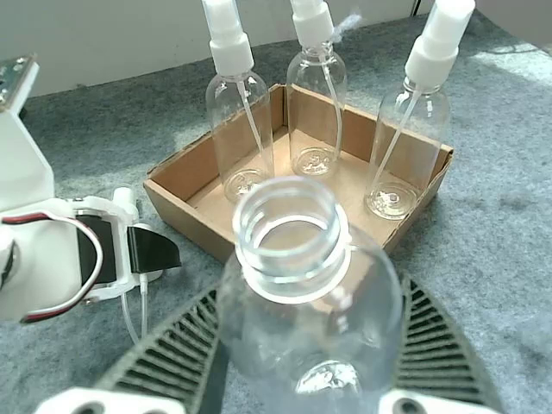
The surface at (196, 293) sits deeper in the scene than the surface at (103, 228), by 6cm.
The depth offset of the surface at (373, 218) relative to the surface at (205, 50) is -17cm.
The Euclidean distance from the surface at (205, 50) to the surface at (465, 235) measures 35cm.
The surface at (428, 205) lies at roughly 30cm from the camera.
